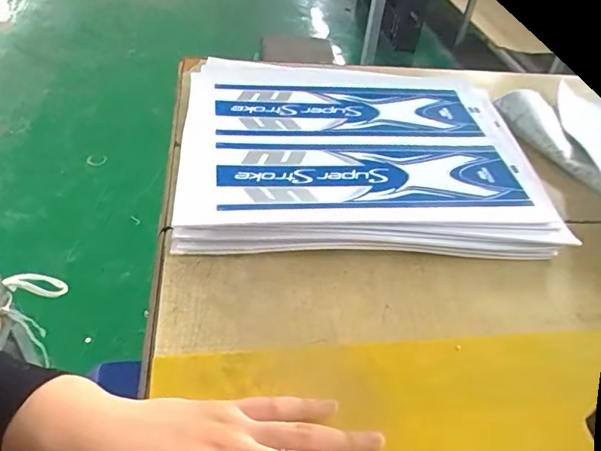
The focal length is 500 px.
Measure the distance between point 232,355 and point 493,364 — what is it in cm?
17.0

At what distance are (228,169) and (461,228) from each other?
0.194m

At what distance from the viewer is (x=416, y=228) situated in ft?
1.277

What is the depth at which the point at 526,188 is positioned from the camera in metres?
0.443

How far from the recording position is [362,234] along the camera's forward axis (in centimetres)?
38.3

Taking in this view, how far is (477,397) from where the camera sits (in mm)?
314

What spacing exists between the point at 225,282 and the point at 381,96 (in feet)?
0.919

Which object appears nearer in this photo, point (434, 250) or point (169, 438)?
point (169, 438)

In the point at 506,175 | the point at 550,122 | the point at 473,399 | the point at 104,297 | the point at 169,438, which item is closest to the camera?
the point at 169,438

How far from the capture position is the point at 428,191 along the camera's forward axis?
42.4cm

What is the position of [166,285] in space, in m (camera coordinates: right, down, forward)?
(-0.097, 0.043, 0.362)

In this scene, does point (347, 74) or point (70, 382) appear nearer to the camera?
point (70, 382)

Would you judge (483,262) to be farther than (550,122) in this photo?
No

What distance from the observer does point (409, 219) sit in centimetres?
39.1

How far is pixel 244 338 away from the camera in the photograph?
1.085 ft

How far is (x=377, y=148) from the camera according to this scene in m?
0.467

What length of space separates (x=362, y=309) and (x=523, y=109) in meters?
0.314

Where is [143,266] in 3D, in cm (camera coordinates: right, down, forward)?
(-50.7, 13.3, 162.3)

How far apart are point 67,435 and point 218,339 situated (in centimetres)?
11.0

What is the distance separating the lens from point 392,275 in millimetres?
379

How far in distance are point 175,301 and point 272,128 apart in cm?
20.1

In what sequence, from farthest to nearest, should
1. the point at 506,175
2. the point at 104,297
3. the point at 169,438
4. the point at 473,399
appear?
the point at 104,297 → the point at 506,175 → the point at 473,399 → the point at 169,438

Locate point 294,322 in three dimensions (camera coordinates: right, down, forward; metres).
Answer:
(-0.004, 0.066, 0.342)
